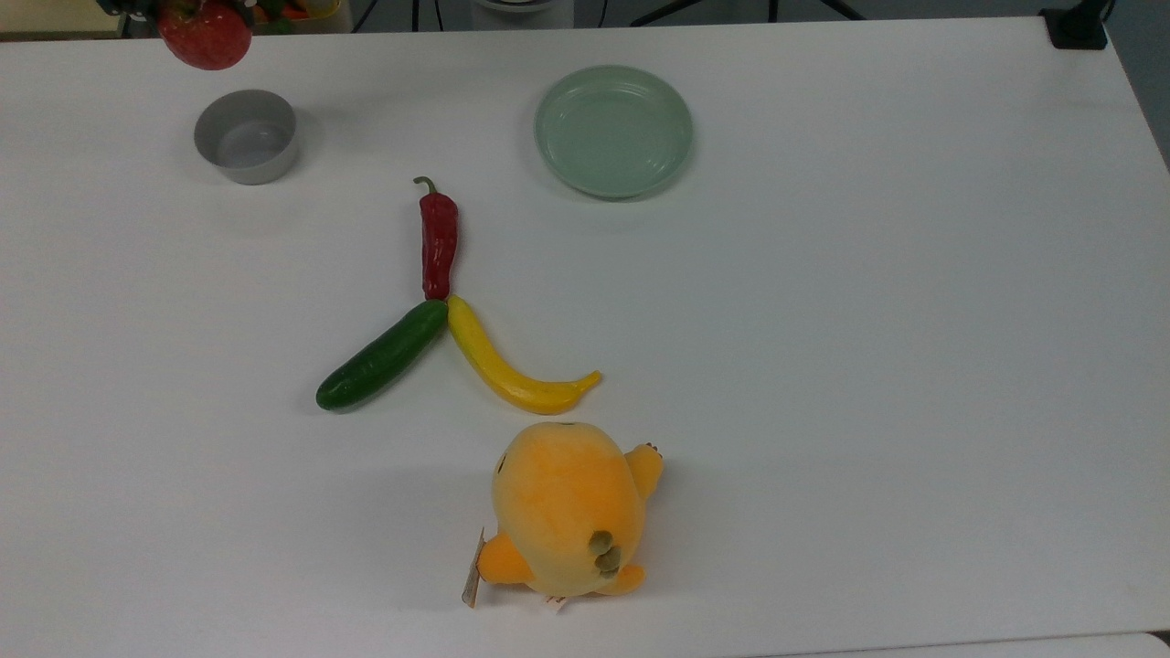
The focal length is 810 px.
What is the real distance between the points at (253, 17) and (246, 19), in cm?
0.9
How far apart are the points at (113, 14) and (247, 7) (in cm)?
11.1
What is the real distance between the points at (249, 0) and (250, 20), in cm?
2.1
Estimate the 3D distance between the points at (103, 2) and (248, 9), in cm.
11.7
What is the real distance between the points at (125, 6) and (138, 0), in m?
0.029
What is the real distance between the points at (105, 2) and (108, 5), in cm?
0.4
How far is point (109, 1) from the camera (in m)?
0.705
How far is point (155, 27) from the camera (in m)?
0.750
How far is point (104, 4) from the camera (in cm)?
70.7
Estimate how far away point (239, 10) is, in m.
0.750
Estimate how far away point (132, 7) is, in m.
0.718
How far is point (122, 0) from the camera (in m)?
0.719
